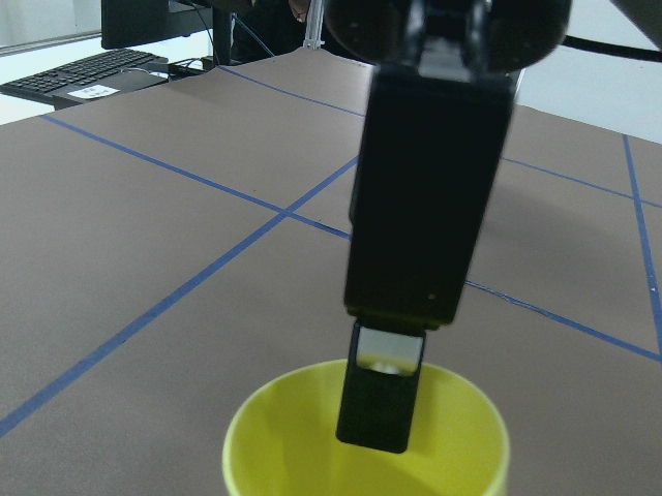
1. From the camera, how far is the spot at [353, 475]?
17.0 cm
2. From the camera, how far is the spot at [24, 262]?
41.0 cm
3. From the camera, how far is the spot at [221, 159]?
63.6 cm
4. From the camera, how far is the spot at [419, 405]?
16.8 cm
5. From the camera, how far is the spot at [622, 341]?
44.8 cm
